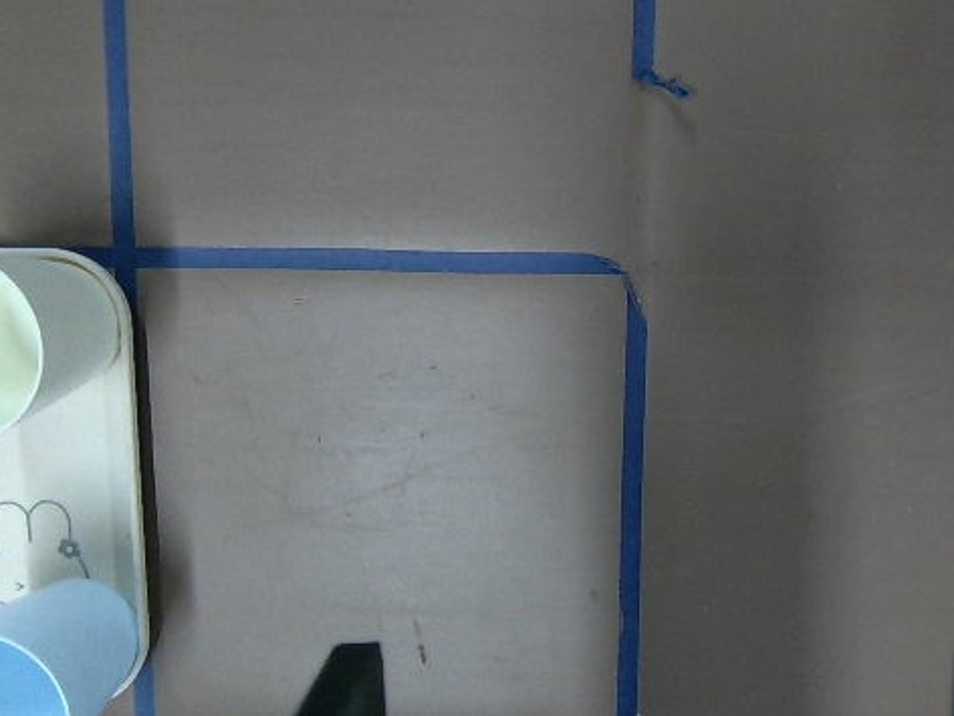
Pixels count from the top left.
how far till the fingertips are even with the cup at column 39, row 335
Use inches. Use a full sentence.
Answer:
In the gripper's forward direction, the gap from the tips to the cup at column 39, row 335 measures 7.9 in.
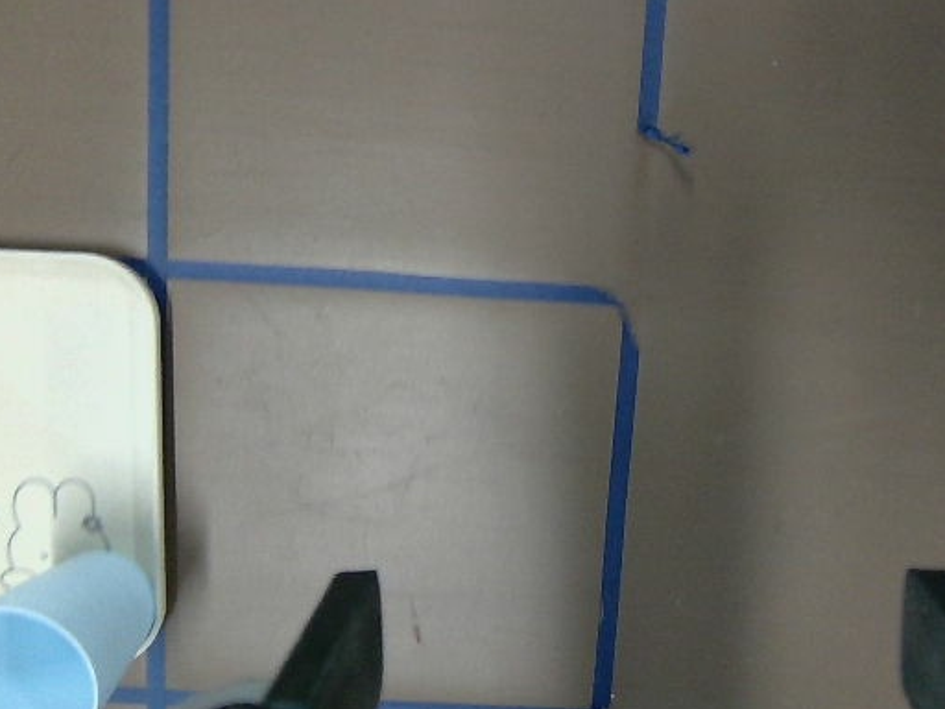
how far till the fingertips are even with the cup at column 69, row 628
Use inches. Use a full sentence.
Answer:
In the gripper's forward direction, the gap from the tips to the cup at column 69, row 628 measures 7.7 in.
